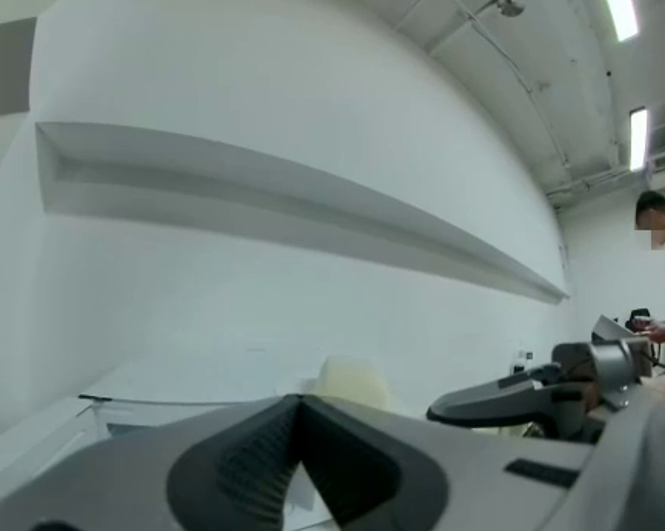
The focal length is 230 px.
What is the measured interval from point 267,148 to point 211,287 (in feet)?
0.951

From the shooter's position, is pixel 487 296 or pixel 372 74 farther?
pixel 487 296

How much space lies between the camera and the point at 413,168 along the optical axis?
603mm

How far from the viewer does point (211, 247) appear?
14.78 inches

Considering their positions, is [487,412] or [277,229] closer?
[487,412]

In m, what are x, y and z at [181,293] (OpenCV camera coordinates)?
(-0.249, 0.045, 0.335)

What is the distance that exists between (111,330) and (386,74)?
32.79 inches

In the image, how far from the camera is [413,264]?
674 mm

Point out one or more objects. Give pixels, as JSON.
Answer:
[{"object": "food", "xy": [350, 381]}]

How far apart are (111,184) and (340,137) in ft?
1.564

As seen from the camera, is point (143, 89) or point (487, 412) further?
point (143, 89)

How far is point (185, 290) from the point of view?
33.9 centimetres

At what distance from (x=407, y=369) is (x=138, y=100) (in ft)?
2.901

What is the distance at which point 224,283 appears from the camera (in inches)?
14.92

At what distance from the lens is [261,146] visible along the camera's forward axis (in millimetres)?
415

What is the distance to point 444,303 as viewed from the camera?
74.0cm

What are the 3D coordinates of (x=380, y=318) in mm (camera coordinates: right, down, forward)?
(120, 131, 567)

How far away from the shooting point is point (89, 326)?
0.241m
